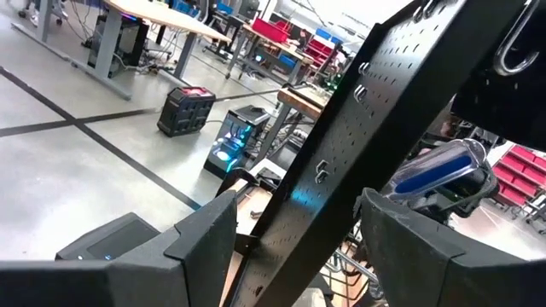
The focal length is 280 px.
- Where along the depth axis is the surface at (99, 111), counting from the camera (feet)?
- The scene depth at the surface at (99, 111) is 6.8 feet.
- Work out which of the surface at (339, 28) and the surface at (288, 135) is closer to the camera.
- Comparing how far the surface at (339, 28) and the surface at (288, 135) are from the camera, the nearer is the surface at (288, 135).
- What is the distance between the camera and the surface at (243, 153) (feet)?
- Seen from the camera, the surface at (243, 153) lies at a depth of 7.1 feet.
- Please report the distance between the lens and the surface at (426, 248). In feet, please.
- In this image, the depth of the surface at (426, 248) is roughly 0.2 feet.
- does the surface at (33, 97) sit further than 3 feet away from the lens
Yes or no?
- Yes
